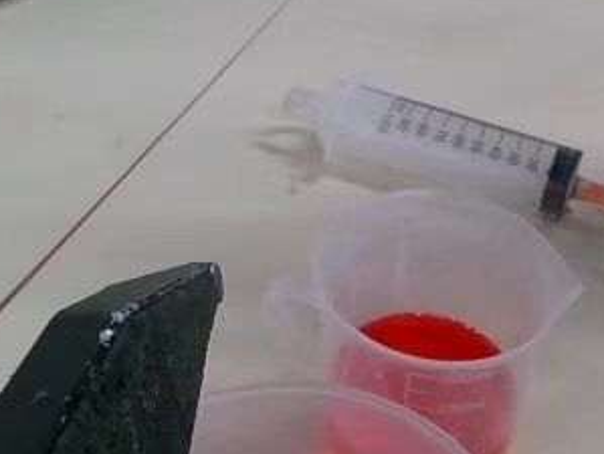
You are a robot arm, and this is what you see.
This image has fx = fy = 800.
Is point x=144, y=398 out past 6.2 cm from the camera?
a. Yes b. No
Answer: a.
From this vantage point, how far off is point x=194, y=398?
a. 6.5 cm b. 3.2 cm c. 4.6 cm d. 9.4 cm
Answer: d.
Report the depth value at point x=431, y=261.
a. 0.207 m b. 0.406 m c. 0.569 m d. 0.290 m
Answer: d.
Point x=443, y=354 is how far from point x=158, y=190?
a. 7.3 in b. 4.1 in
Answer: a.
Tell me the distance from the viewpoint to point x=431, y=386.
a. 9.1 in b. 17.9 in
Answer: a.
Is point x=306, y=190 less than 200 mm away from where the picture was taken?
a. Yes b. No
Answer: b.
